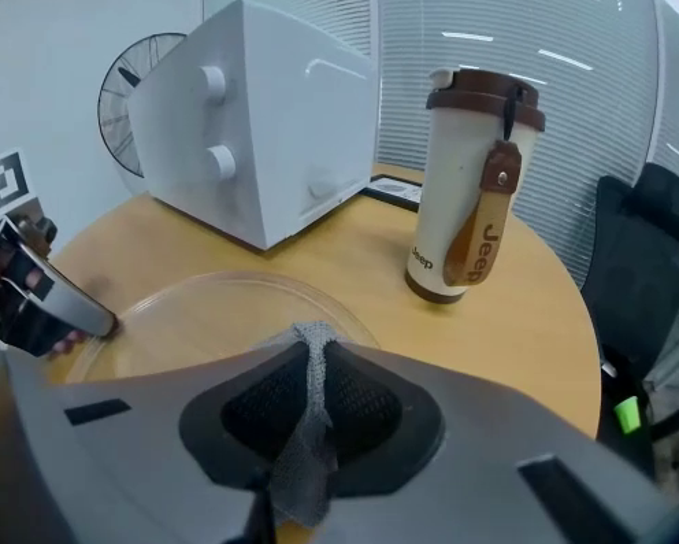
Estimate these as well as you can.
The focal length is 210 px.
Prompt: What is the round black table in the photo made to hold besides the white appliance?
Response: The table isn't black; it has a light wood-coloured top, and it also holds a tumbler and a clear round plate.

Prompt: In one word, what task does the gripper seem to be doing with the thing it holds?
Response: Wiping

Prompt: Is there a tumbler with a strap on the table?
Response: Yes, there is.

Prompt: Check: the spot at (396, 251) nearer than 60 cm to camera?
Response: yes

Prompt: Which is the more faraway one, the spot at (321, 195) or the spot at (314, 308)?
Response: the spot at (321, 195)

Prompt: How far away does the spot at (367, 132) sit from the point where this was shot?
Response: 31.5 cm

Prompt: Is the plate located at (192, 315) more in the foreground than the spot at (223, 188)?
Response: yes

